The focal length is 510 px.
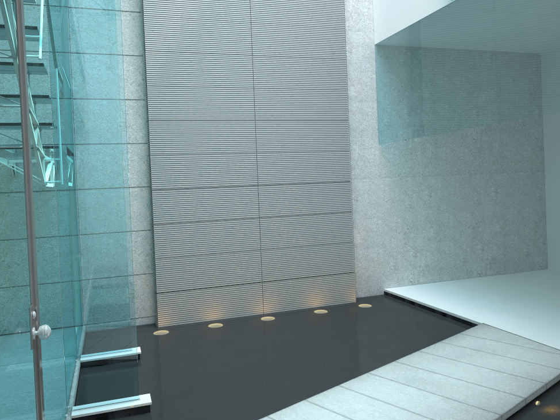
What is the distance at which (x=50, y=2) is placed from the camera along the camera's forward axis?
8.81 feet

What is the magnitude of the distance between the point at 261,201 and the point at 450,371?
94.2 inches

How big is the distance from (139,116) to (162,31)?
79cm

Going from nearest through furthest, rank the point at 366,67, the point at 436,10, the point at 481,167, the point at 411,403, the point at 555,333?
the point at 411,403 → the point at 555,333 → the point at 436,10 → the point at 366,67 → the point at 481,167

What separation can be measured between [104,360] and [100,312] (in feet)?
0.88

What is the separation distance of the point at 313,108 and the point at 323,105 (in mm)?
114

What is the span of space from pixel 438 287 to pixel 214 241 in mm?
2493

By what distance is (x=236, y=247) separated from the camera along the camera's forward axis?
4828 millimetres

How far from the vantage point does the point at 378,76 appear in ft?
17.7

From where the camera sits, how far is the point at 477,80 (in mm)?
3987

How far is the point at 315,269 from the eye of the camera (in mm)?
5090

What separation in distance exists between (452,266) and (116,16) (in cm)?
454

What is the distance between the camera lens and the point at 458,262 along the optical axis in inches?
231

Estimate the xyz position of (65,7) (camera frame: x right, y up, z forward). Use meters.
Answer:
(-1.16, 1.09, 2.71)

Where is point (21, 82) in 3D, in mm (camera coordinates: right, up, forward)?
(-888, 437, 1735)

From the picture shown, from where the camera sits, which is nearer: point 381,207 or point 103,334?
point 103,334

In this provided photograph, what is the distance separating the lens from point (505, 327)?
398 cm

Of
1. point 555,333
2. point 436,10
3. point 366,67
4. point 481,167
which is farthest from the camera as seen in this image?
point 481,167

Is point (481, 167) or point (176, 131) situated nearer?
point (176, 131)

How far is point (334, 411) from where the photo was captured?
2662 mm

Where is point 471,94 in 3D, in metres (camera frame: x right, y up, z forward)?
(1.54, 0.93, 4.06)

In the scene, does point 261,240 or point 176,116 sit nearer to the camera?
point 176,116

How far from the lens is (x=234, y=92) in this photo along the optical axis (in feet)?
15.7
